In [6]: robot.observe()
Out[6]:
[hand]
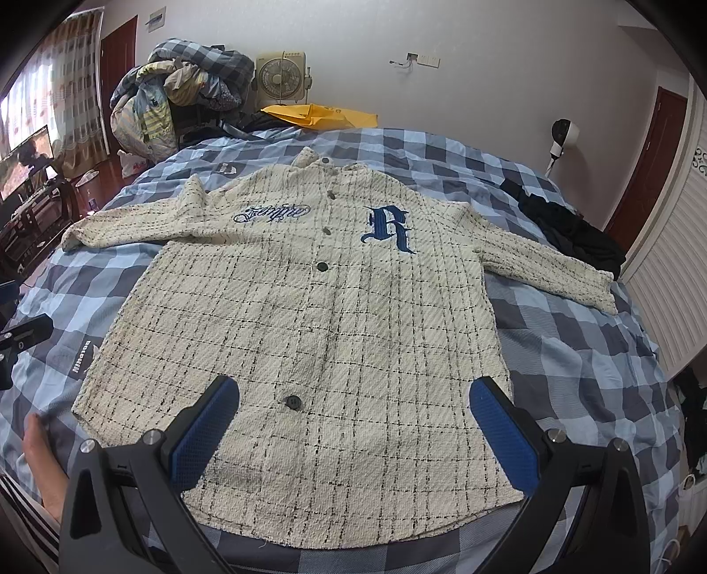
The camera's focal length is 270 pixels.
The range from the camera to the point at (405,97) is 61.7 inches.
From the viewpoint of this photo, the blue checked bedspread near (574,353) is 12.3 inches away.
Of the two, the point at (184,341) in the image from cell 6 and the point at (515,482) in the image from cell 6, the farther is the point at (184,341) in the image from cell 6.
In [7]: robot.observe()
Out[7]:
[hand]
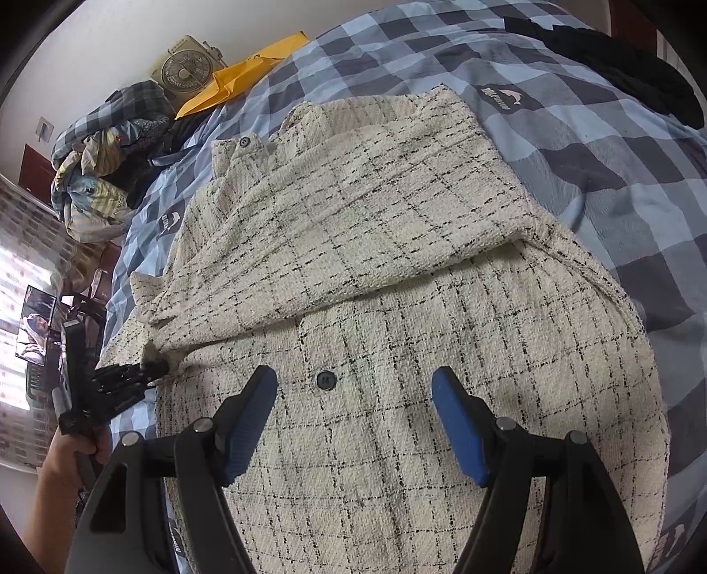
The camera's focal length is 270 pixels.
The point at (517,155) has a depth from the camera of 7.7 inches.
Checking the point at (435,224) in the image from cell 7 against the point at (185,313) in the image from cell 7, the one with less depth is the point at (435,224) in the image from cell 7.
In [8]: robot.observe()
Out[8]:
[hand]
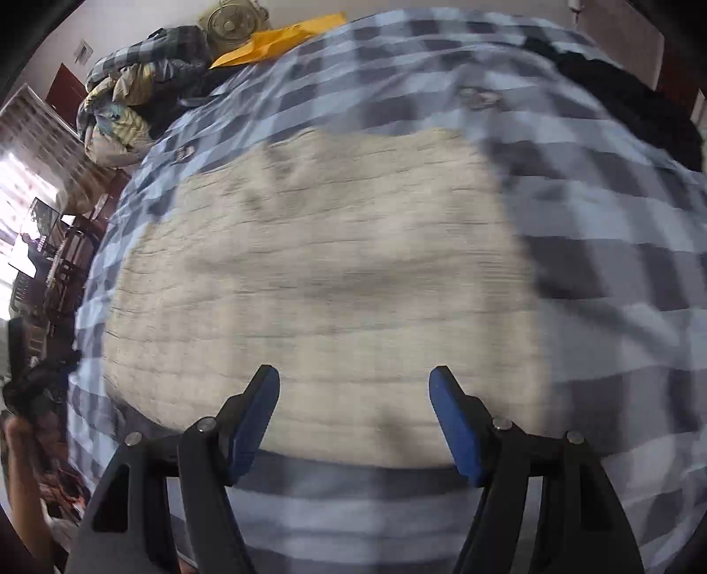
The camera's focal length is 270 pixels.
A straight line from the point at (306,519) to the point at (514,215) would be 13.4 inches long.
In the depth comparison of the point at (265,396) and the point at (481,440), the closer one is the point at (481,440).
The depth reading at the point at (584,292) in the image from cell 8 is 7.0 inches.
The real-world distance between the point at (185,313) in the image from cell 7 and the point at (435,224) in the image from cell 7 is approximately 10.9 inches.
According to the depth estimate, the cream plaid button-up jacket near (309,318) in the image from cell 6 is 12.3 inches from the camera.
